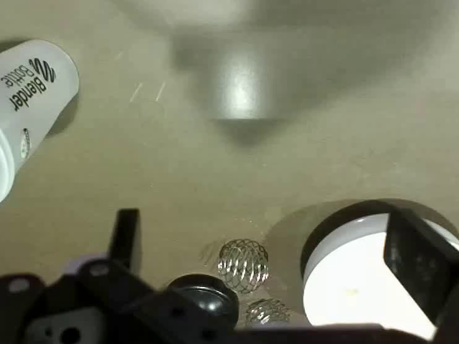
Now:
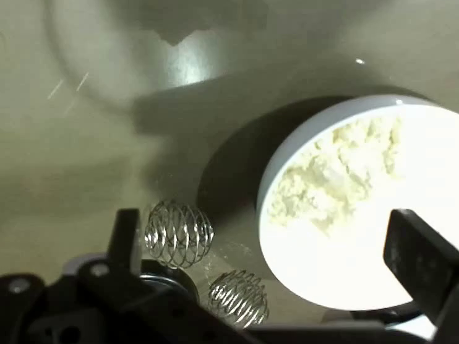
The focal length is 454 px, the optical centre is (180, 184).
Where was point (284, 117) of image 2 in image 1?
[341, 207]
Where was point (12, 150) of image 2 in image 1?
[141, 182]
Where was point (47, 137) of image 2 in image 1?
[169, 179]
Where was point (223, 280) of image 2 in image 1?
[260, 304]
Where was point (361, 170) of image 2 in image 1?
hidden
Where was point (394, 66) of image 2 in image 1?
[429, 193]
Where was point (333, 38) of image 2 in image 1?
[392, 166]
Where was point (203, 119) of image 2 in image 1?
[283, 194]
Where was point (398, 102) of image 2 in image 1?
hidden
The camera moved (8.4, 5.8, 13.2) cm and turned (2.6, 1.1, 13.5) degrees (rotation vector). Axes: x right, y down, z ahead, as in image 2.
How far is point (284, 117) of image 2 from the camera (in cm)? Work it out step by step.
In image 1: (341, 207)
Lens distortion: small
With the camera's turn undone = (341, 207) rotated by (-2.6, -1.1, -13.5) degrees = (335, 190)
Shift in y = 190 - 117 = 73 px
Pixels from centre = 190 - 184 = 6 px
Depth = (focal length · move down - pixels from centre · move ahead) / shift = (454 · 5.8 - 6 · 13.2) / 73 = (2633.2 - 79.2) / 73 = 2554 / 73 = 35.0 cm
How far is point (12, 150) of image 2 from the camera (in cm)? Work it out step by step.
In image 1: (141, 182)
Lens distortion: small
With the camera's turn undone = (141, 182) rotated by (-2.6, -1.1, -13.5) degrees = (135, 213)
Shift in x = 135 - 12 = 123 px
Pixels from centre = 135 - 180 = -45 px
Depth = (focal length · move right - pixels from centre · move ahead) / shift = (454 · 8.4 - (-45) · 13.2) / 123 = (3813.6 - (-594)) / 123 = 4407.6 / 123 = 35.8 cm
